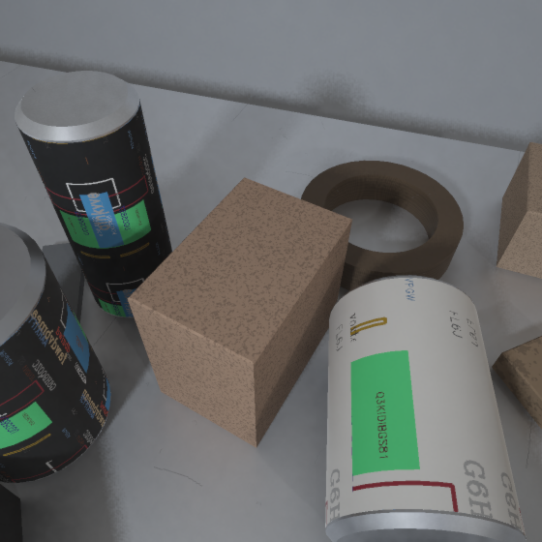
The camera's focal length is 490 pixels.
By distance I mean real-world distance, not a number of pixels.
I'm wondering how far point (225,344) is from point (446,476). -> 9.1 cm
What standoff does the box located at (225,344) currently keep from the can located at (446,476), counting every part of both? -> 0.4 cm
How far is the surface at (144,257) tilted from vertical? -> 0°
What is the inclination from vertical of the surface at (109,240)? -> 0°
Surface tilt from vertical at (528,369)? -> 90°
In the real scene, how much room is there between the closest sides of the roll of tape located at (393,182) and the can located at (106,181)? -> 8.5 cm
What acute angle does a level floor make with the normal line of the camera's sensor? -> 50°
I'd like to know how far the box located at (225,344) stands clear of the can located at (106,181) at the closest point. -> 3.2 cm
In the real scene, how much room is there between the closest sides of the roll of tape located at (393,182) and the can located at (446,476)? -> 4.0 cm
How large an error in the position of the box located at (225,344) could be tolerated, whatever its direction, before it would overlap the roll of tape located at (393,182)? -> 2.6 cm
